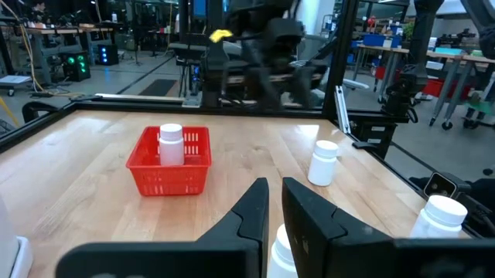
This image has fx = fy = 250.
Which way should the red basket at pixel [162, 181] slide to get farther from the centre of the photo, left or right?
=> left
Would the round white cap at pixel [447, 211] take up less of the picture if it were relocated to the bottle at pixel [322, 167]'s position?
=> yes
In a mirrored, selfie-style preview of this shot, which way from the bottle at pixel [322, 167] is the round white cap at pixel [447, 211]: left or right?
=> left
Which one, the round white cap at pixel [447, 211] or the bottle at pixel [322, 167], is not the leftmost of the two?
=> the round white cap
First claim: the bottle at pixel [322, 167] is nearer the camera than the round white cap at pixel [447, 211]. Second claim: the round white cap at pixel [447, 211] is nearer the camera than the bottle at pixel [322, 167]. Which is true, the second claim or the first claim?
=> the second claim
